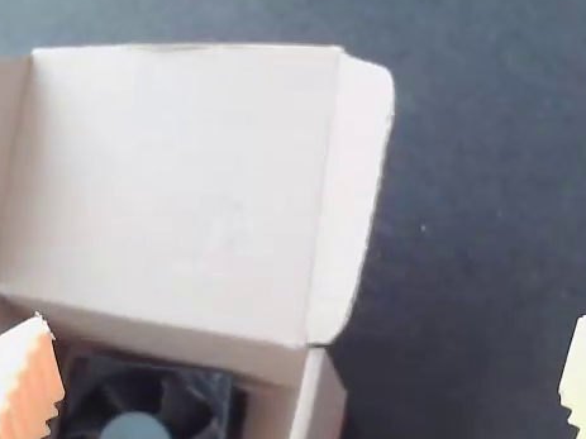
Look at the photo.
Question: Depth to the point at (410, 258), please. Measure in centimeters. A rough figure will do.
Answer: Approximately 38 centimeters

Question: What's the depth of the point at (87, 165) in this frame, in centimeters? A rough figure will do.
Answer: Approximately 31 centimeters

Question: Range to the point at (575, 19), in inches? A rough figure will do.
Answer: Approximately 18 inches

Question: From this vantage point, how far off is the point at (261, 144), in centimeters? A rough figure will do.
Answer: Approximately 29 centimeters

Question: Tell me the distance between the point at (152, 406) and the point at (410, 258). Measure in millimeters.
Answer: Approximately 161 millimeters

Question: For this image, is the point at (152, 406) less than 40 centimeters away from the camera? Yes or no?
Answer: Yes

